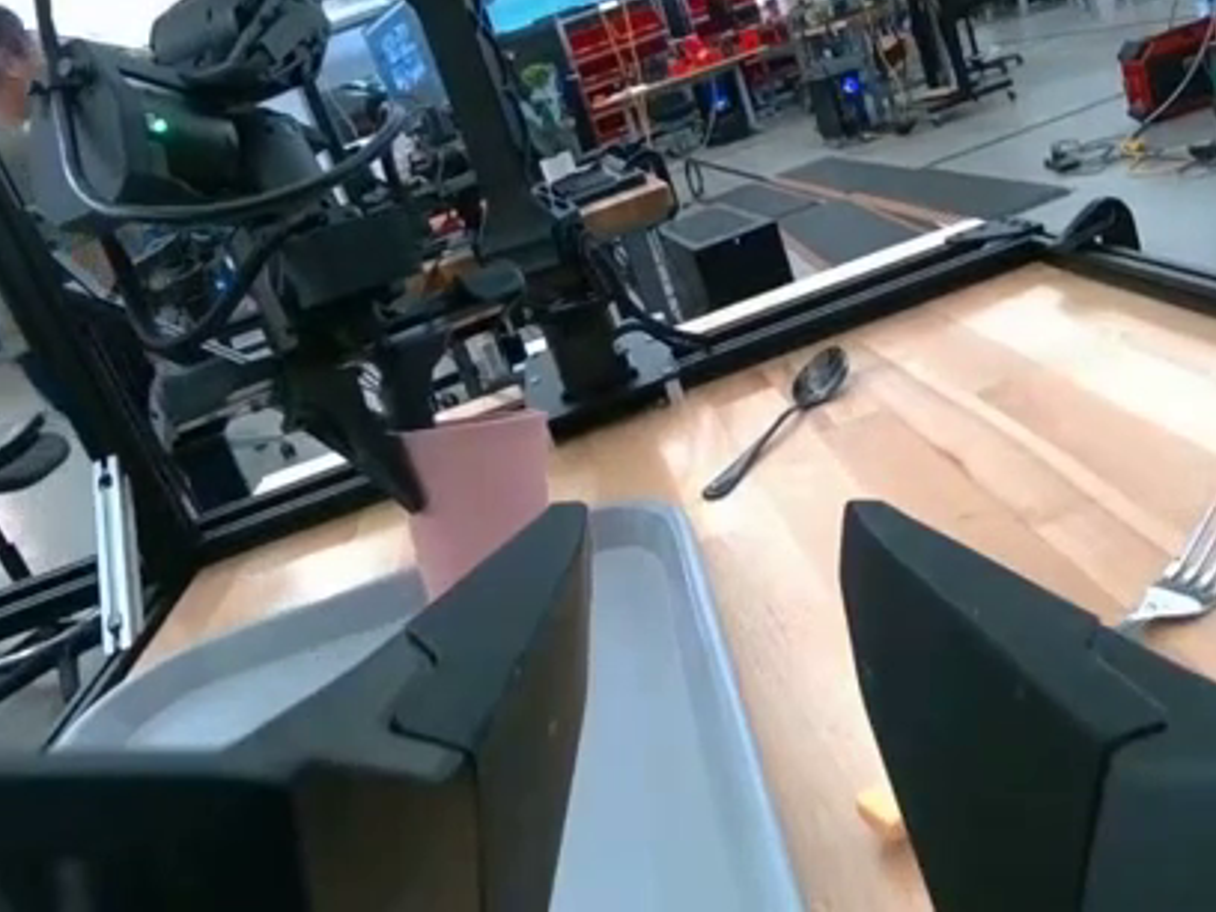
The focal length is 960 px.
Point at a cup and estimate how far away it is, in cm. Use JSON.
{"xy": [481, 454], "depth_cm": 45.0}
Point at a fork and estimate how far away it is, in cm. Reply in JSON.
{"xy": [1190, 588], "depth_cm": 36.2}
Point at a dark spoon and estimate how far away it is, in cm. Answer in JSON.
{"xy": [827, 374], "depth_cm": 68.5}
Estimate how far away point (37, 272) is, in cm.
68.9
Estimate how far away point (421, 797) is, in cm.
4.4
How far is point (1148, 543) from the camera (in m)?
0.398
